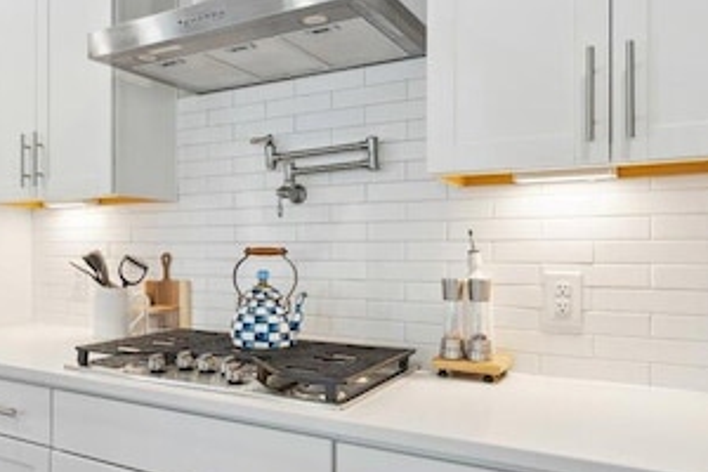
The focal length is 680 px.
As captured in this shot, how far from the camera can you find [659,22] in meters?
1.50

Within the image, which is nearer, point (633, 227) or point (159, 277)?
point (633, 227)

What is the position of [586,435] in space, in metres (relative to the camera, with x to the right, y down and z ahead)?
(0.41, 0.37, 1.35)

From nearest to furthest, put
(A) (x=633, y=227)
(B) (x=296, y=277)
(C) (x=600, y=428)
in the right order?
1. (C) (x=600, y=428)
2. (A) (x=633, y=227)
3. (B) (x=296, y=277)

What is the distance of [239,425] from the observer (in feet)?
4.80

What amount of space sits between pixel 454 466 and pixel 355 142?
43.9 inches

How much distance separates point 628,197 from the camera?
72.7 inches

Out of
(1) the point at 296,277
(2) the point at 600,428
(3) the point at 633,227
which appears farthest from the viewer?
(1) the point at 296,277

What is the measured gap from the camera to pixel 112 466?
1606mm

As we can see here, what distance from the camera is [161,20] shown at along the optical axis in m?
1.81

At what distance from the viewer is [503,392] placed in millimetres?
1694

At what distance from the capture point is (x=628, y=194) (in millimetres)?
1848

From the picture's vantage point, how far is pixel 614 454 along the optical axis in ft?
4.06

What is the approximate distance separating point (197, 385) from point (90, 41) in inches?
42.4

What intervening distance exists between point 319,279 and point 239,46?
0.77m

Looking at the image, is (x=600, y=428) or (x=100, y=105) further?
(x=100, y=105)

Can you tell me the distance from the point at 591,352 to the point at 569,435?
1.88 feet

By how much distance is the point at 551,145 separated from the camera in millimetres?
1570

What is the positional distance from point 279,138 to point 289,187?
7.0 inches

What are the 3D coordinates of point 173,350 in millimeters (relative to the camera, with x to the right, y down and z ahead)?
(-487, 307, 1760)

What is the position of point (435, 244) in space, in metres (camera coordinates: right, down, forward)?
(0.21, 0.03, 2.05)

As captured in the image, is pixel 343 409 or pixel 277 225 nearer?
pixel 343 409

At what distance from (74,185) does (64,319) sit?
73cm
